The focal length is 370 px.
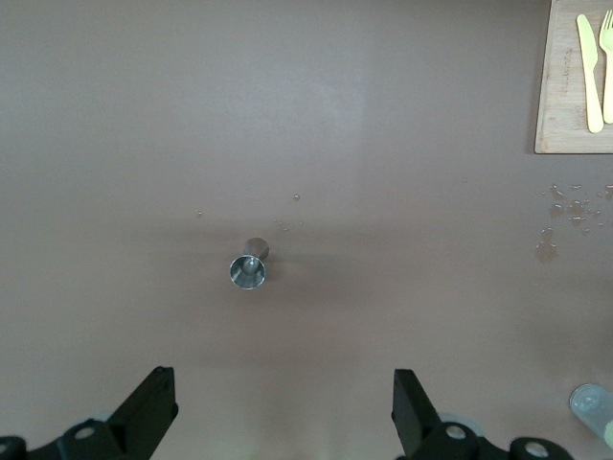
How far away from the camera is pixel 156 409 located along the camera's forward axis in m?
0.132

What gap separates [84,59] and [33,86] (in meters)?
0.086

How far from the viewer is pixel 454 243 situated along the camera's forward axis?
62.1 centimetres

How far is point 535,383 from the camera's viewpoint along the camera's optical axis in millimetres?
692

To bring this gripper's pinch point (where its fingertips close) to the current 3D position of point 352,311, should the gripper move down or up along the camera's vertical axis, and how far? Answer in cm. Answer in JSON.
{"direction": "down", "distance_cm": 7.2}

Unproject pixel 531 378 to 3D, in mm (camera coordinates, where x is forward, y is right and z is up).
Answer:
(689, 415, -269)

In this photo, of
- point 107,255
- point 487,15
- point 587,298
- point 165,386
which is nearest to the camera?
point 165,386

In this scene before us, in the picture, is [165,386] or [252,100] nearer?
[165,386]

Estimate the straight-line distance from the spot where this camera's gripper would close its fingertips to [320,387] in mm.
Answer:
553

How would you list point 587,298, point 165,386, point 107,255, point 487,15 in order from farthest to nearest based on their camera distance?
point 587,298, point 107,255, point 487,15, point 165,386

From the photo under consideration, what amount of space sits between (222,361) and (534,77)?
68.8 cm

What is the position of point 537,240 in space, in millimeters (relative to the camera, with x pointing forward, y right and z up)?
(626, 388, -10)

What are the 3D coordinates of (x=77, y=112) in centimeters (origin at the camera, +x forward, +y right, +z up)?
(54.6, -34.5, 18.0)

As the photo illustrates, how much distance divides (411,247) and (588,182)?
0.310 meters

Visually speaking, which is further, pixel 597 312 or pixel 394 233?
pixel 597 312

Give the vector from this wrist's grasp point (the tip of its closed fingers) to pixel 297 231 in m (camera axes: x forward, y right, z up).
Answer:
(0.439, -0.010, 0.067)

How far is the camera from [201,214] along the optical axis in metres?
0.590

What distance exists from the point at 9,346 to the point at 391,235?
67.2cm

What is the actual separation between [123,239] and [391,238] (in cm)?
43.5

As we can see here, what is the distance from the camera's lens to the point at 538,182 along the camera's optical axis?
1.979ft

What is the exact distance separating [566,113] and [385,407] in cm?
58.1

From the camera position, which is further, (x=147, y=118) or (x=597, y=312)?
(x=597, y=312)

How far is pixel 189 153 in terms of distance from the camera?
0.567 metres

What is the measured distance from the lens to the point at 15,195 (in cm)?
56.9

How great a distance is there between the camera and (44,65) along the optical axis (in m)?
0.529

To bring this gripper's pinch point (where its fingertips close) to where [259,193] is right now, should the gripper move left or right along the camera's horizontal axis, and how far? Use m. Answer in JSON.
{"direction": "left", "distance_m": 0.069}

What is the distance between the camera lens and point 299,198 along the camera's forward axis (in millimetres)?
591
